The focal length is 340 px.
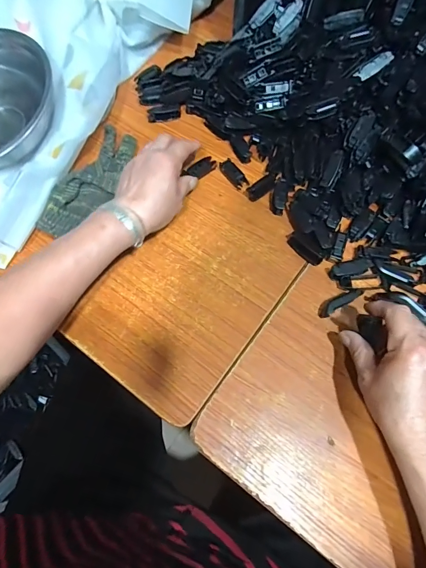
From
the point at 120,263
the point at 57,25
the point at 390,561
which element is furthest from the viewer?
the point at 57,25

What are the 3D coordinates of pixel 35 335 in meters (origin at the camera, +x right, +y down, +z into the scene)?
(-0.161, 0.047, 0.310)

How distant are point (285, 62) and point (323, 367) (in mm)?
392

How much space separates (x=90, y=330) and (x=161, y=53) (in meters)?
0.466

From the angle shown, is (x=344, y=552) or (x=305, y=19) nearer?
(x=344, y=552)

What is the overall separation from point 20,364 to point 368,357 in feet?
1.059

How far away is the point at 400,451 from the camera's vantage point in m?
0.279

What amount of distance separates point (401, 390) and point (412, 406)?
0.014m

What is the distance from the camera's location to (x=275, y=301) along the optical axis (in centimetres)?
39.8

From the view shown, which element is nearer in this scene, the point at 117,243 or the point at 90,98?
the point at 117,243

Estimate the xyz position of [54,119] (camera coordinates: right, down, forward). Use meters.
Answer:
(-0.212, -0.220, 0.458)

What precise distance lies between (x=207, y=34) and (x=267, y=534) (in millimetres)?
746

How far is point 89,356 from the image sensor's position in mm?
373

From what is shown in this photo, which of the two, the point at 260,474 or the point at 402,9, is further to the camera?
the point at 402,9

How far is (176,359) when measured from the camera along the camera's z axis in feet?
1.223

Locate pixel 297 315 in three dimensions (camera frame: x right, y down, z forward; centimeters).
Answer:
(9.7, 3.7, 39.3)

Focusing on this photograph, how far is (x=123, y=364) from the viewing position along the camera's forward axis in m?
0.371

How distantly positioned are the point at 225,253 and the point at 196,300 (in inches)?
2.76

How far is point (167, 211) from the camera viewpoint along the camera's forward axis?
382mm

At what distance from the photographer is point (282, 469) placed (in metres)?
0.333

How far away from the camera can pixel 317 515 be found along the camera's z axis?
317 millimetres

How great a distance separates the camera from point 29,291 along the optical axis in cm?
30.2

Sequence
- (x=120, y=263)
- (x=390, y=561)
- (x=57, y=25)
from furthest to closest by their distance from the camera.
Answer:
(x=57, y=25) → (x=120, y=263) → (x=390, y=561)
